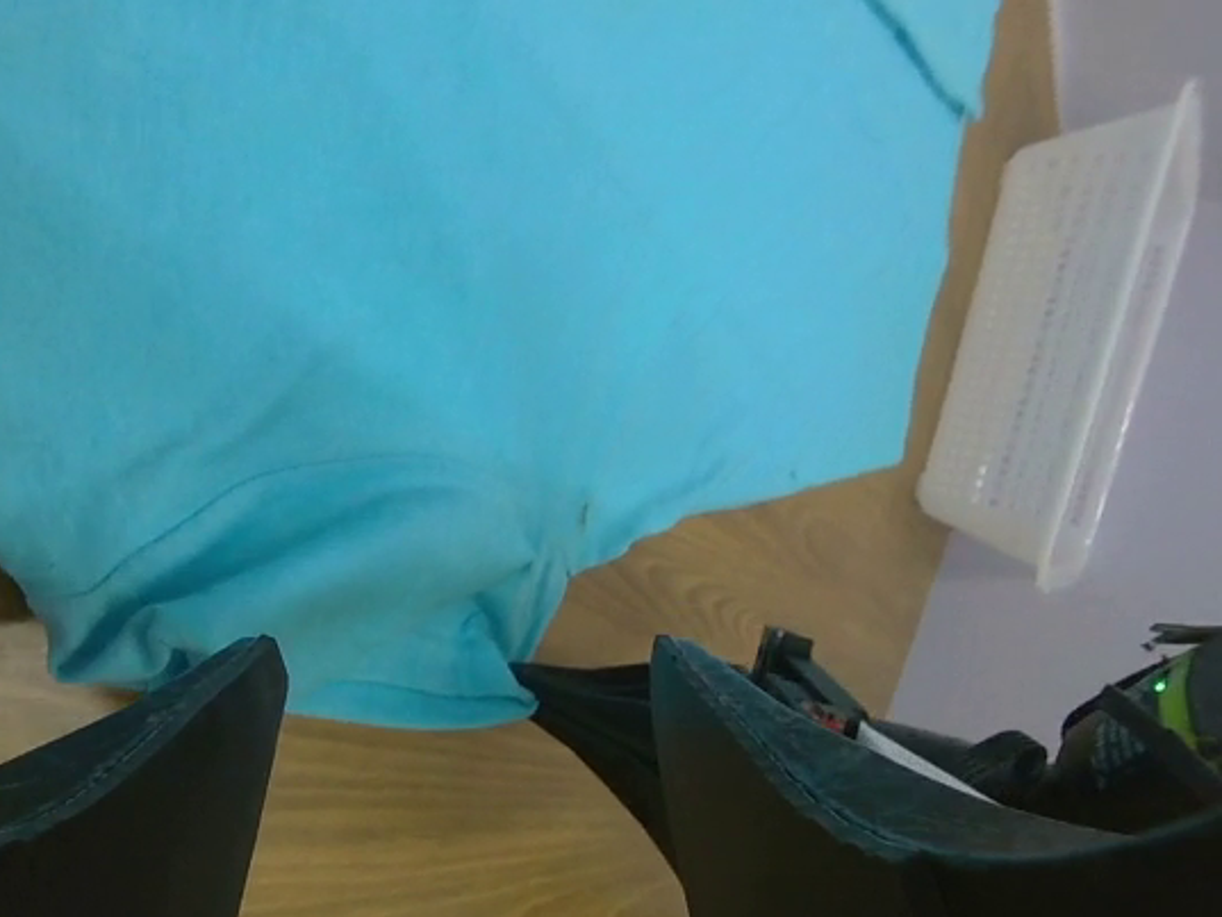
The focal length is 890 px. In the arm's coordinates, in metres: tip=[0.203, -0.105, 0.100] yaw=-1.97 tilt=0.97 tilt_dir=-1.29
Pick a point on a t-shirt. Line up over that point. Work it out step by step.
T-shirt: pixel (319, 324)
Spot straight below the gripper: (195, 549)
Offset right in the picture ≈ 0.040 m
Offset up in the picture ≈ 0.046 m
Picture right, in the arm's axes = (cos(yaw), sin(yaw)) = (cos(-1.97), sin(-1.97)) = (-0.389, -0.921)
Picture up, in the arm's axes = (-sin(yaw), cos(yaw)) = (0.921, -0.389)
Move = offset right * picture right + offset up * picture up = 0.040 * (-0.389, -0.921) + 0.046 * (0.921, -0.389) = (0.027, -0.055) m
Goal = tip + move = (0.203, -0.105) + (0.027, -0.055) = (0.230, -0.160) m
Length of the move = sqrt(0.027^2 + (-0.055)^2) = 0.061 m
Lined up before the move (within 0.02 m)? 0.061 >= 0.02, so no
